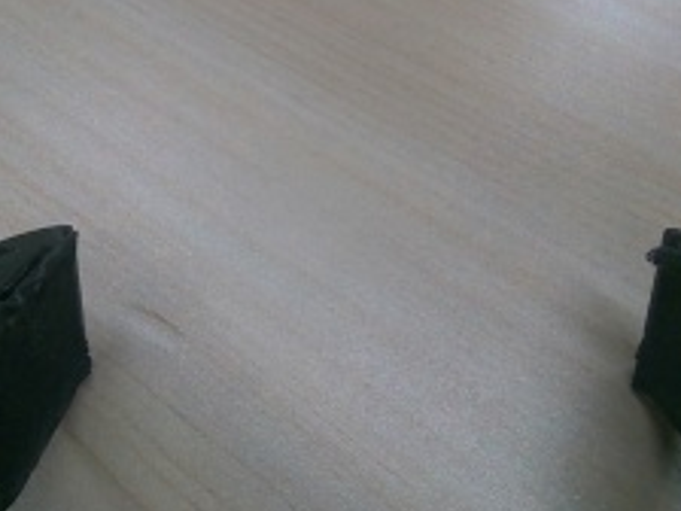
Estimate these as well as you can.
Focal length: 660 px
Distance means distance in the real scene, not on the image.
the spot at pixel (484, 253) distance from the spot at pixel (649, 74) - 5 centimetres
camera-to-spot at pixel (649, 74) distance - 13 centimetres
the spot at pixel (536, 22)-the spot at pixel (478, 463) closer to camera - the spot at pixel (478, 463)
